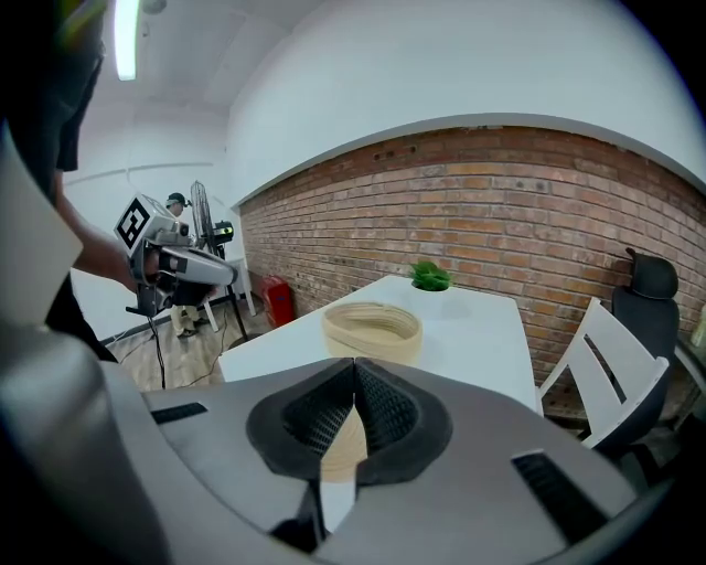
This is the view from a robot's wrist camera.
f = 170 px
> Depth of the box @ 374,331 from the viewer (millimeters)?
About 418 mm
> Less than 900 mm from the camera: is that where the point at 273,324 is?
Nope
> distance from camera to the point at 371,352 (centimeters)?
About 28.8 cm
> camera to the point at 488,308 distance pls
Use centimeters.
About 48.9 cm
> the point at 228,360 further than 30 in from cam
Nope
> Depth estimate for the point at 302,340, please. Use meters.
About 0.408 m
